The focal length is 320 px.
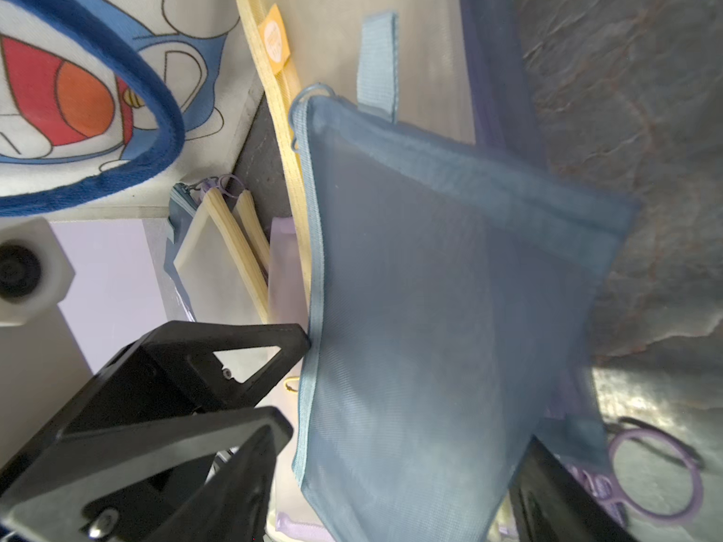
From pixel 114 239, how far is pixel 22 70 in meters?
0.65

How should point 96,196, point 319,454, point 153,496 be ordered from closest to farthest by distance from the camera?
point 153,496 → point 319,454 → point 96,196

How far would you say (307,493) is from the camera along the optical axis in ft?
0.61

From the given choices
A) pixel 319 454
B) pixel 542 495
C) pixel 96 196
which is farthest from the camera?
pixel 96 196

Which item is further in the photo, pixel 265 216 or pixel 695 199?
pixel 265 216

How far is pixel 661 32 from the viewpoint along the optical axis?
0.07 meters

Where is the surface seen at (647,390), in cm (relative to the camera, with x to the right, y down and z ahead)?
(9.1, 3.6, 9.3)

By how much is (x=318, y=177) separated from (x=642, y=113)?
0.10 metres

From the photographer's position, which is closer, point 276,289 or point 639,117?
point 639,117

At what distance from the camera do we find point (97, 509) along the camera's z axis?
0.11m

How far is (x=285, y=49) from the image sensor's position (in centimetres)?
13.8

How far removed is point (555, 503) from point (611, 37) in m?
0.12

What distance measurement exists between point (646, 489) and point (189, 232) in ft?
1.08

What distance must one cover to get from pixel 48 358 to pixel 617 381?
19.1 centimetres

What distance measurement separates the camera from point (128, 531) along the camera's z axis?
0.384ft

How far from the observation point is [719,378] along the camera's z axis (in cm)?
8.0

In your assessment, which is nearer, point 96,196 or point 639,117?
point 639,117

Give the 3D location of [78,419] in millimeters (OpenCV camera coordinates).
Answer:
(-94, 46, 114)

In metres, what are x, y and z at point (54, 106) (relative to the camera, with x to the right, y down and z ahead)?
(-0.149, -0.075, 0.167)

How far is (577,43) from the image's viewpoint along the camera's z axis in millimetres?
88

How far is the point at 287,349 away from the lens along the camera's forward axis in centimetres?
15.4

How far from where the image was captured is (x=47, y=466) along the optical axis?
0.10m
